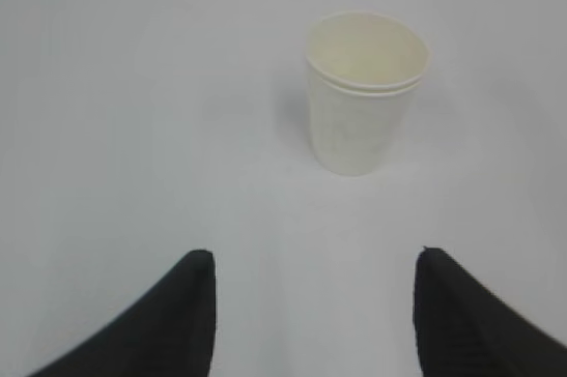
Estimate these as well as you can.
How much distance separates the camera from the cup?
(1) 191 millimeters
(2) 324 millimeters
Answer: 2
Wider than 120 millimeters? I mean the cup.
(1) No
(2) Yes
Answer: 1
